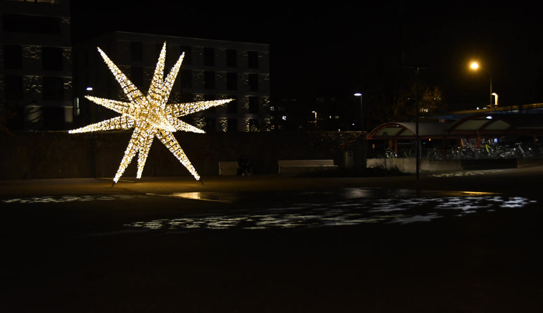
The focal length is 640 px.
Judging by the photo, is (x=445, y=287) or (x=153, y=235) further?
(x=153, y=235)

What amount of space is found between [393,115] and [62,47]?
32.3 m

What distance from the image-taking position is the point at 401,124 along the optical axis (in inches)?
1746

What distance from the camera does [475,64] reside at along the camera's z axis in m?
43.1

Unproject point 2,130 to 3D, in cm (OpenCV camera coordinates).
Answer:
(-1426, -137, 3416)

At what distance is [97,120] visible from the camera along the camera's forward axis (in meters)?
60.0

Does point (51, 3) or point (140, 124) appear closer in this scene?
point (140, 124)

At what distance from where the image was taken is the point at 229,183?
28797 millimetres

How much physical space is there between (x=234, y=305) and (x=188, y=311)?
19.8 inches

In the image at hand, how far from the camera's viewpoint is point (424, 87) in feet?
213

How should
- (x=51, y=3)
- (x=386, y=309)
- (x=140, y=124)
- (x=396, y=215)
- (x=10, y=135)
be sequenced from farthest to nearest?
(x=51, y=3)
(x=10, y=135)
(x=140, y=124)
(x=396, y=215)
(x=386, y=309)

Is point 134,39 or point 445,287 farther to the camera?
point 134,39

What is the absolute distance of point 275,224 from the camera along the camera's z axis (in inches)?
545

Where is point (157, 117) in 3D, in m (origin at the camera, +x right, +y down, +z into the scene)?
(-4.61, -1.58, 26.14)

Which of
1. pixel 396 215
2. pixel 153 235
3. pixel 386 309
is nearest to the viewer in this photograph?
pixel 386 309

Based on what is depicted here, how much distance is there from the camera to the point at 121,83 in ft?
83.7

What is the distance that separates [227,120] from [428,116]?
2137cm

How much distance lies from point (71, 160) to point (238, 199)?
1735cm

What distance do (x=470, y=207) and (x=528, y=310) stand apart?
35.0 ft

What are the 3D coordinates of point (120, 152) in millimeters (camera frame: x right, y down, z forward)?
(-8316, -216, 35531)

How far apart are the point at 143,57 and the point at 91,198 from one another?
141 feet

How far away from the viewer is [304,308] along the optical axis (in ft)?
22.2

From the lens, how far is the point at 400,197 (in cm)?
2058
